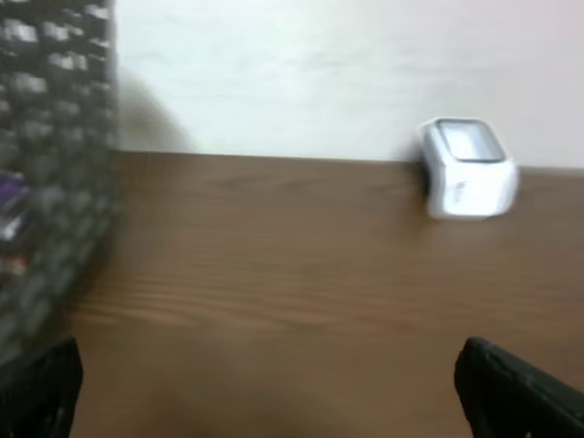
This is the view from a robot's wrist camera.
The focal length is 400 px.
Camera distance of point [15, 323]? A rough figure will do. 22 centimeters
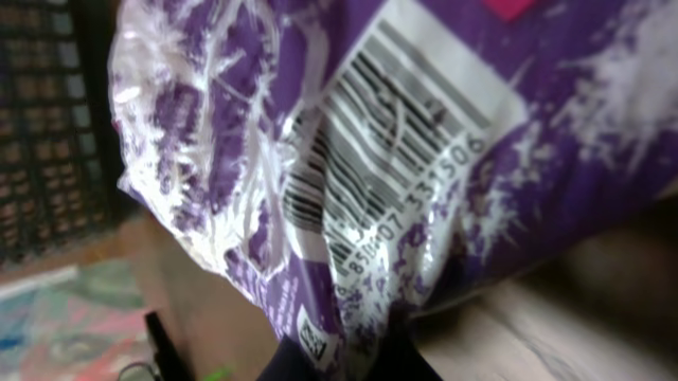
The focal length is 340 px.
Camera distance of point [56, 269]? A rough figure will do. 81 centimeters
